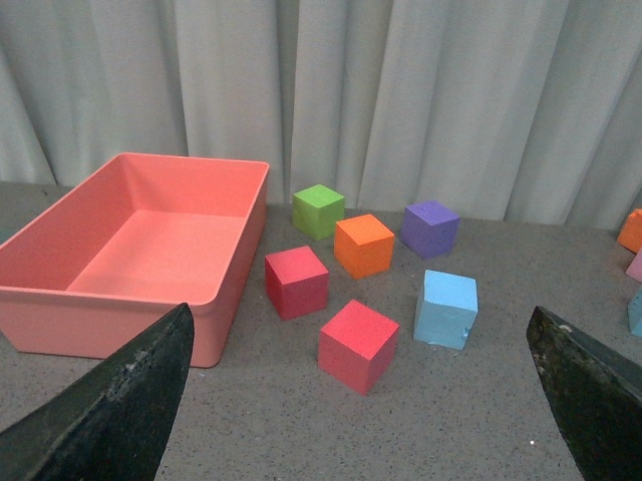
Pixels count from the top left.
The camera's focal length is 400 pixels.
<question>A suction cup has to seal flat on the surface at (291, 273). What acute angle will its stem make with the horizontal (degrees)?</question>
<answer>~89°</answer>
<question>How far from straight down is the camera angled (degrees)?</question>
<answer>~57°</answer>
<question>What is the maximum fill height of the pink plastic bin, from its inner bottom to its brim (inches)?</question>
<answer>~3.8 inches</answer>
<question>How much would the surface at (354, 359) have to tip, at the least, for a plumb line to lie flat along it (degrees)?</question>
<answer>~3°</answer>
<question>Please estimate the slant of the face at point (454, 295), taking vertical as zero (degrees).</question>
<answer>~90°</answer>
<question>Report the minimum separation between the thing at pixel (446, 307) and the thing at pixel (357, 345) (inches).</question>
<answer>~1.9 inches</answer>
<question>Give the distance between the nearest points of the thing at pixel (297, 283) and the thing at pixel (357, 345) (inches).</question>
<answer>~2.1 inches</answer>
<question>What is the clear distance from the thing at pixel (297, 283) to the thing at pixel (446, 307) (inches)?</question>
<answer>~4.1 inches</answer>
